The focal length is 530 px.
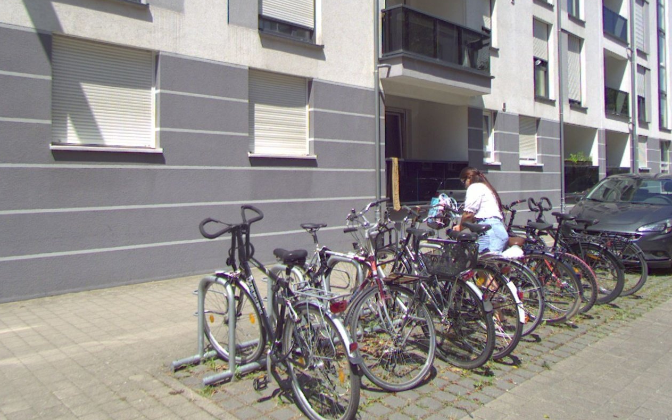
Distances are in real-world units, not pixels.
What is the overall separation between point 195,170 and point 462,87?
6.86 metres

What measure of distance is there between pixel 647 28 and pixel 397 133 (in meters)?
16.0

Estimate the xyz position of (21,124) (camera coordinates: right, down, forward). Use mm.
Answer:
(-3580, -921, 5640)

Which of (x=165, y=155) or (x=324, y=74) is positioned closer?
(x=165, y=155)

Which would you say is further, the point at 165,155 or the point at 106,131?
the point at 165,155

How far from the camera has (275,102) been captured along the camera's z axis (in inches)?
338

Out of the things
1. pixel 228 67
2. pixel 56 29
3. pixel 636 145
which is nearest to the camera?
pixel 56 29

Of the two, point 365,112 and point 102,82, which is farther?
point 365,112

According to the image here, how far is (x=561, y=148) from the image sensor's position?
1665cm

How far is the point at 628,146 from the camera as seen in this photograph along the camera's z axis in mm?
21989

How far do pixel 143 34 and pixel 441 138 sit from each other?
27.8 ft

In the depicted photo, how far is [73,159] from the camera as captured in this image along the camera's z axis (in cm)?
609

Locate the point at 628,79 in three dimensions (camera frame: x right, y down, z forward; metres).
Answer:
(11.46, -5.03, 21.78)

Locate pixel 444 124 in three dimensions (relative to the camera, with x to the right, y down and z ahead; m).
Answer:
(2.66, -2.04, 13.28)

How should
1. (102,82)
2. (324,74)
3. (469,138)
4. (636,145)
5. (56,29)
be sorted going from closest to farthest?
(56,29)
(102,82)
(324,74)
(469,138)
(636,145)

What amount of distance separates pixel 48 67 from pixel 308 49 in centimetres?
436

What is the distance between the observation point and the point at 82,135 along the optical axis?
6.30m

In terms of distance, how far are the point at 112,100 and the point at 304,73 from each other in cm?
344

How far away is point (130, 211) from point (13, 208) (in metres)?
1.39

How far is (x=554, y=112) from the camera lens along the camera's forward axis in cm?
1627

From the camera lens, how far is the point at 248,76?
7.95 metres

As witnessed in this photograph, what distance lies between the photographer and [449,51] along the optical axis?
13.0 meters

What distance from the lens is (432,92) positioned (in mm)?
11605
